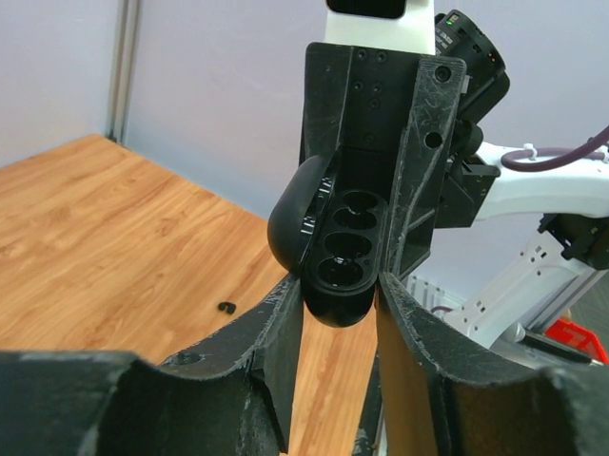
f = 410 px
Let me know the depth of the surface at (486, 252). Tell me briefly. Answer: Approximately 0.82 metres.
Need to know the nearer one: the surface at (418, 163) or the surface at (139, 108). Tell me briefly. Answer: The surface at (418, 163) is the nearer one.
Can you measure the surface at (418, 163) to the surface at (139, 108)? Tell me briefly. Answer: 0.87 metres or so.
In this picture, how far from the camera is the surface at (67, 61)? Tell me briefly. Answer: Roughly 0.75 metres.
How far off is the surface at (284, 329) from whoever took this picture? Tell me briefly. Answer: I'd say 0.09 metres.
